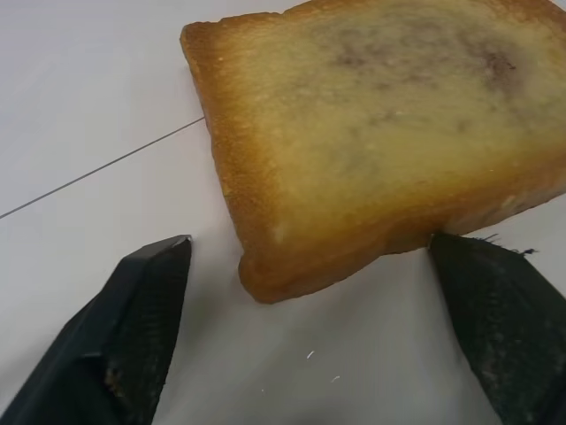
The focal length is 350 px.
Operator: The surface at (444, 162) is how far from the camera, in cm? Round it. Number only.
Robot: 9
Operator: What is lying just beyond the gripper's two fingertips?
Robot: A browned, bread-like slice
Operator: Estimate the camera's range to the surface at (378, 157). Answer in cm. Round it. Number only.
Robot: 9
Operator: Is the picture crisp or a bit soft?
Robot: A bit soft and blurry
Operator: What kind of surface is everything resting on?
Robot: It is a smooth, whitish surface with a thin dark line running across it.
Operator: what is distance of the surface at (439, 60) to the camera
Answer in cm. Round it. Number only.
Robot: 11
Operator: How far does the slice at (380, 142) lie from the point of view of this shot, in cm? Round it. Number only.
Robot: 9
